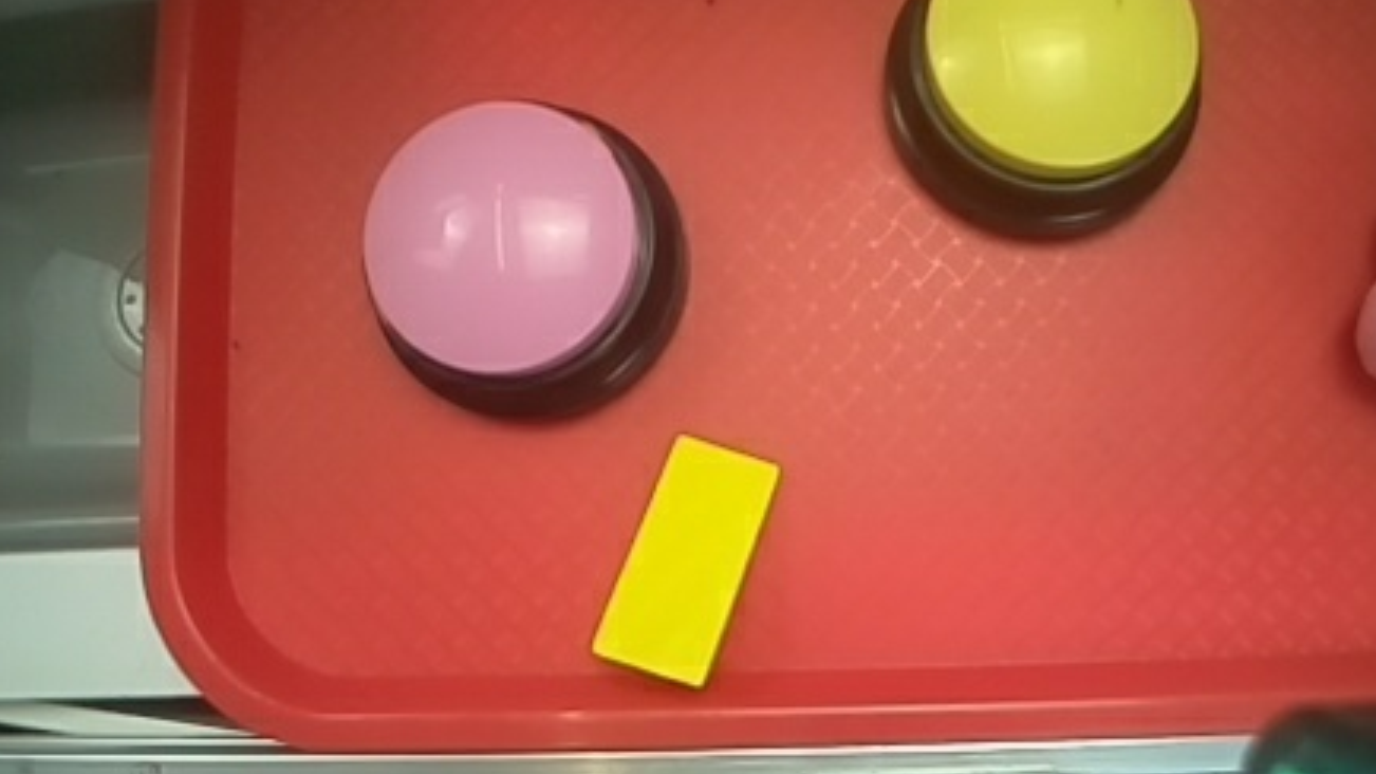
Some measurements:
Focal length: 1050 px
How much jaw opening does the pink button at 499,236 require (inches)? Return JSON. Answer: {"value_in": 3}
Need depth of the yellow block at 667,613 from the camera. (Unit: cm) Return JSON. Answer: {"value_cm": 28}
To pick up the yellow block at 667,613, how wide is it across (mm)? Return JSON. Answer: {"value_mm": 30}
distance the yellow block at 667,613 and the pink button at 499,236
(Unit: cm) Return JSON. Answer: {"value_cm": 11}
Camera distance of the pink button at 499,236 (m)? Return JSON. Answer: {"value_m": 0.27}
